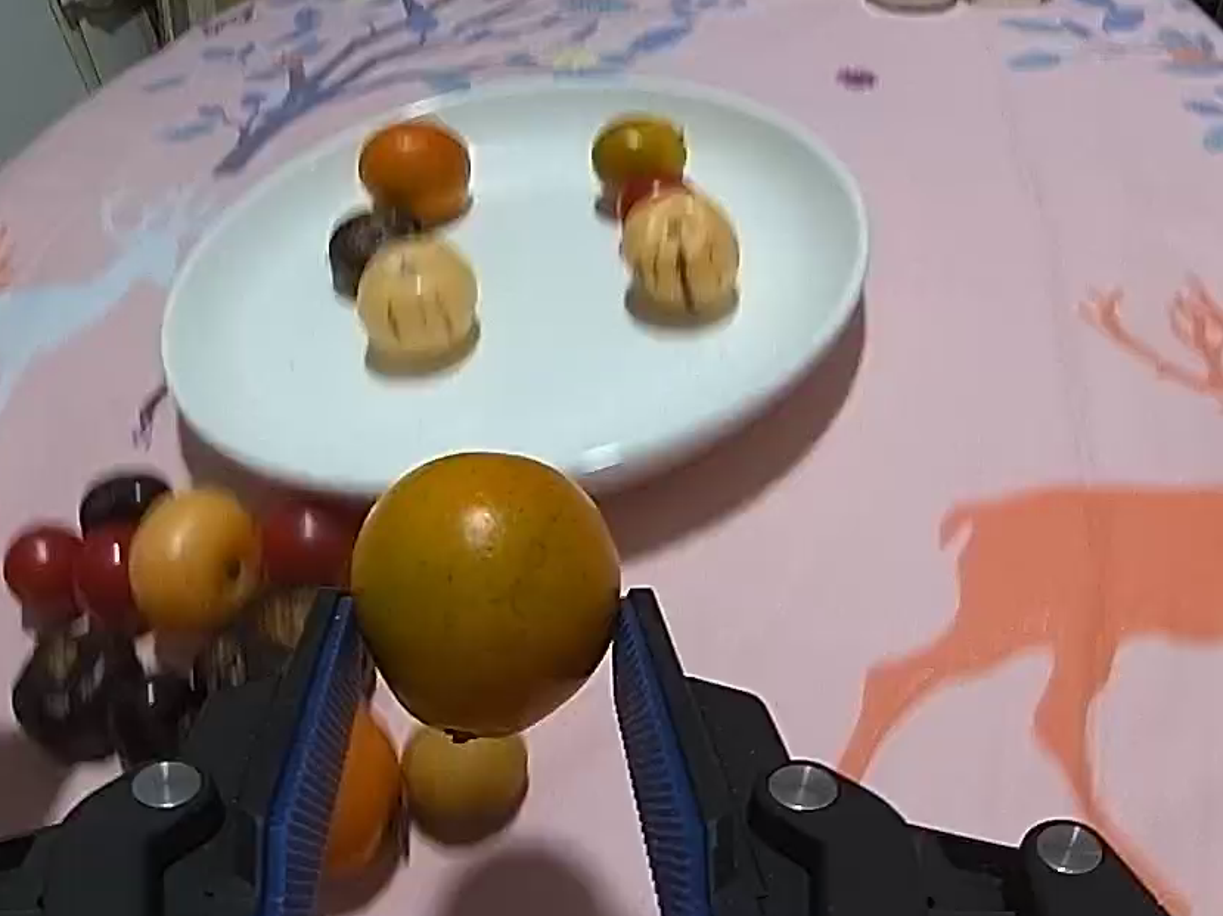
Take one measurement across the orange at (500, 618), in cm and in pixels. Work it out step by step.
Actual size ~ 3.7 cm
Opposite edges: (443, 458), (536, 718)
Size in the image = sqrt((536 - 443)**2 + (718 - 458)**2) = 276 px
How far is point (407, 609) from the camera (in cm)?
11.3
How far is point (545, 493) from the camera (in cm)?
11.9
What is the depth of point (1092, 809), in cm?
15.5
